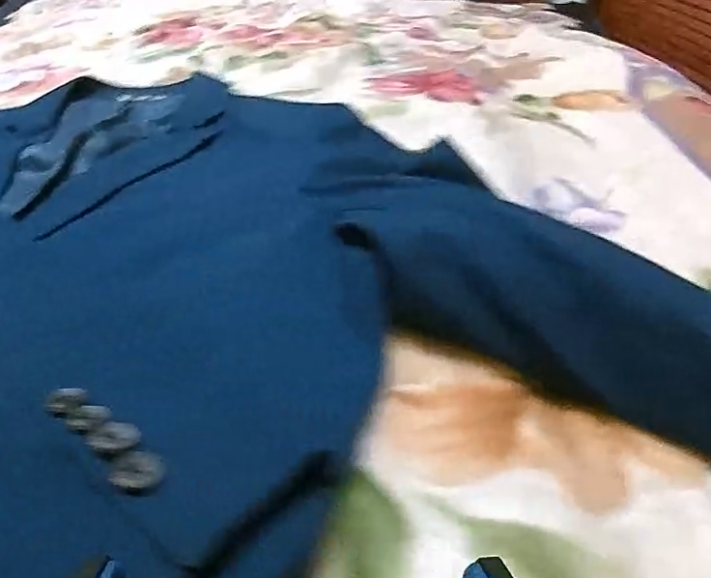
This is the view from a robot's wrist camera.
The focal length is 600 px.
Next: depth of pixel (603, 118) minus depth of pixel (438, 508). The gap is 301 millimeters.
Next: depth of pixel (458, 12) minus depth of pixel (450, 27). The gap is 142 millimeters.
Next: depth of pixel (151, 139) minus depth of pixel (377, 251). The gap is 138 millimeters.
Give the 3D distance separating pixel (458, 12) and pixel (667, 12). I'd say 370 millimeters.
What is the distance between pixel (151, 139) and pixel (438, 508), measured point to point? It's about 294 millimeters.
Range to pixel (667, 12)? Looks like 859 millimeters.
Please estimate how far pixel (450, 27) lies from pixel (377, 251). Best guess: 674 millimeters.
